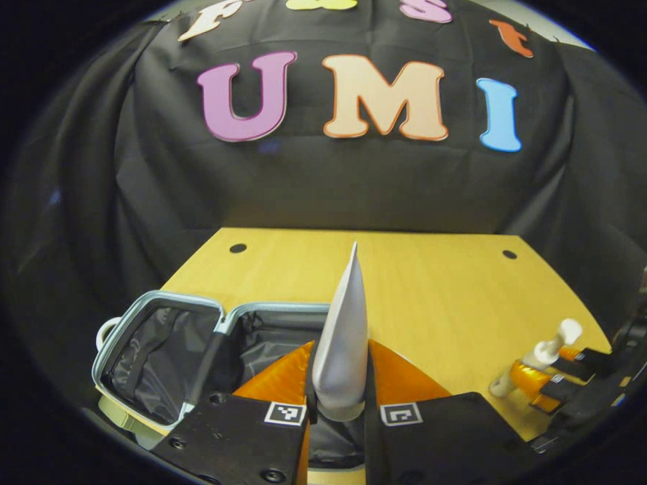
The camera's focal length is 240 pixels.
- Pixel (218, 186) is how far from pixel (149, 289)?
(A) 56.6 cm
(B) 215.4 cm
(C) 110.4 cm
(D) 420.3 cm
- (A) 56.6 cm
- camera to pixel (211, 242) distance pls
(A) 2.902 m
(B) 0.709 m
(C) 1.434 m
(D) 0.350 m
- (B) 0.709 m
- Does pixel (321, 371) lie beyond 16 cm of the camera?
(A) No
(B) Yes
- (A) No
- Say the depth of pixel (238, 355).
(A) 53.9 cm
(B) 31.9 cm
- (B) 31.9 cm
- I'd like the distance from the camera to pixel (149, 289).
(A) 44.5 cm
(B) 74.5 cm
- (B) 74.5 cm
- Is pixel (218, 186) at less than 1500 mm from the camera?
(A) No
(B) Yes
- (B) Yes
